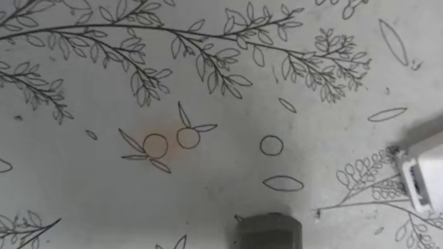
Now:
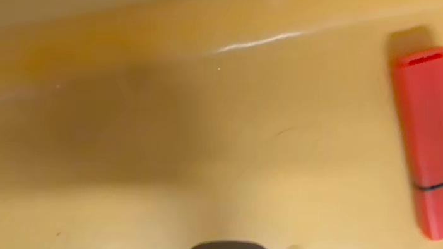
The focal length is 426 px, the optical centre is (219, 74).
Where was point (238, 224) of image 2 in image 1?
out of view
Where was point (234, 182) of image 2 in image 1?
out of view
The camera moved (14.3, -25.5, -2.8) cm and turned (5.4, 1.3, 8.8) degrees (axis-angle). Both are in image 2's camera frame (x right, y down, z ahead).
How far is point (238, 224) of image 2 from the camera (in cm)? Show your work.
In image 1: out of view, so can't triangulate
Estimated depth ≈ 12.7 cm
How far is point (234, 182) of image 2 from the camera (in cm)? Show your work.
In image 1: out of view, so can't triangulate
Estimated depth ≈ 12.5 cm
